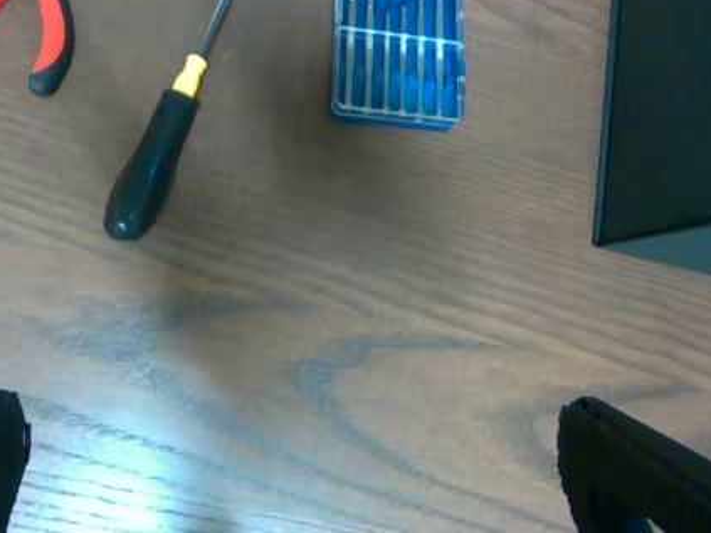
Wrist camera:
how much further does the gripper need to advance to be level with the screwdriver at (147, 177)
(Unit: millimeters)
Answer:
About 171 millimeters.
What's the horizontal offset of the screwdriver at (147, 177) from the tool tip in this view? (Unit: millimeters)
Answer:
Left 69 millimeters.
